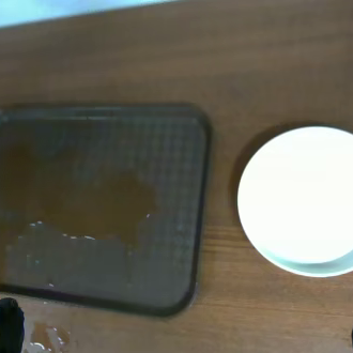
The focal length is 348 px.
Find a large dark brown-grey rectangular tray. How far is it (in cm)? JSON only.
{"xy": [82, 203], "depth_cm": 52.9}
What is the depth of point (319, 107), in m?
0.483
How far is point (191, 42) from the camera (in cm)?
56.1
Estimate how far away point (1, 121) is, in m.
0.610
